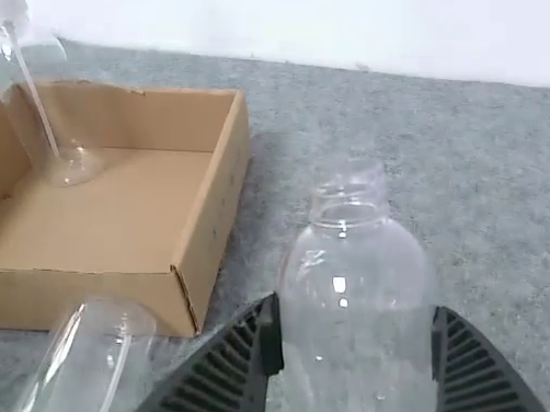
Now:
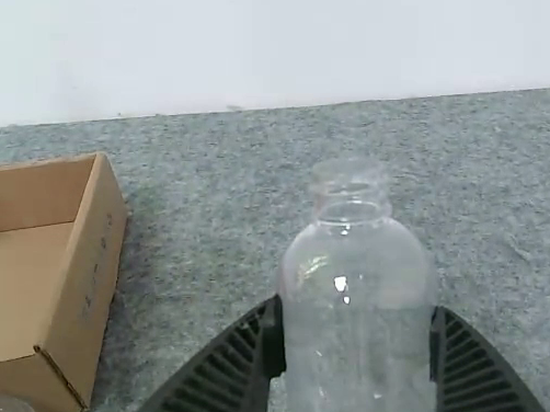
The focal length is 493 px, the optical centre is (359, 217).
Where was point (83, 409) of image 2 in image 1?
[196, 331]
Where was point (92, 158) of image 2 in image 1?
[232, 94]
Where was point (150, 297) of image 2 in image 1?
[264, 239]
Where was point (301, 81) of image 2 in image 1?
[435, 51]
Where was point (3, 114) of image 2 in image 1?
[147, 37]
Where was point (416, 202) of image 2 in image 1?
[539, 198]
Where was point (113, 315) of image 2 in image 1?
[229, 248]
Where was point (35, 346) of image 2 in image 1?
[171, 266]
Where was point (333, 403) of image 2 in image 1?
moved
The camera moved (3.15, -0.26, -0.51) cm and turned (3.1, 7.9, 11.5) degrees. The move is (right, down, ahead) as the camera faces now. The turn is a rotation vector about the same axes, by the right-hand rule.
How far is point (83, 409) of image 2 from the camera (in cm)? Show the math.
In image 1: (196, 331)
Lens distortion: small
Corrected for the turn = (196, 331) rotated by (-3.1, -7.9, -11.5) degrees = (145, 406)
Shift in x = 145 - 83 = 62 px
Pixels from centre = 145 - 359 = -214 px
Depth = (focal length * move right - pixels from centre * move ahead) / shift = (493 * 3.15 - (-214) * (-0.51)) / 62 = (1552.95 - 109.14) / 62 = 1443.81 / 62 = 23.3 cm
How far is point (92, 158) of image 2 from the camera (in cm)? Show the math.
In image 1: (232, 94)
Lens distortion: small
Corrected for the turn = (232, 94) rotated by (-3.1, -7.9, -11.5) degrees = (138, 152)
Shift in x = 138 - 92 = 46 px
Pixels from centre = 138 - 359 = -221 px
Depth = (focal length * move right - pixels from centre * move ahead) / shift = (493 * 3.15 - (-221) * (-0.51)) / 46 = (1552.95 - 112.71) / 46 = 1440.24 / 46 = 31.3 cm
